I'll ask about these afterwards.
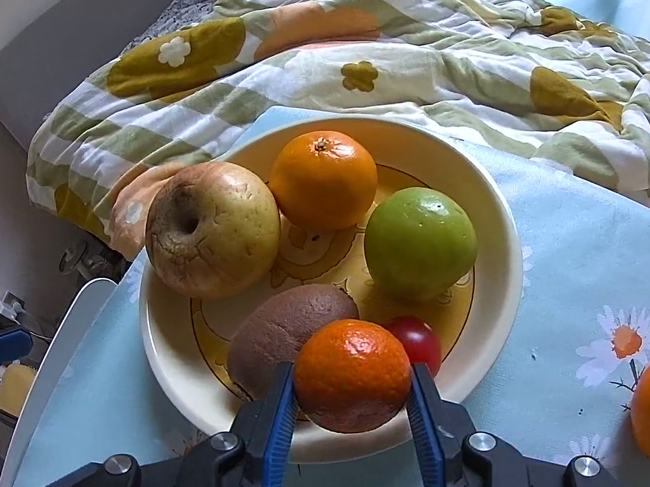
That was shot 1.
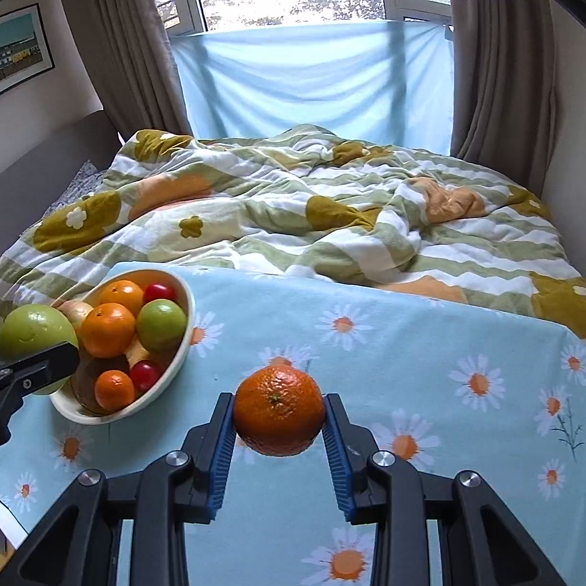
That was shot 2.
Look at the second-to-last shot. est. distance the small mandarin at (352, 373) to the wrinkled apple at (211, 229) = 0.093 metres
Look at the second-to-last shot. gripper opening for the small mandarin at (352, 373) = 0.036 metres
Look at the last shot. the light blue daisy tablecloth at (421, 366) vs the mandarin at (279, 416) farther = the light blue daisy tablecloth
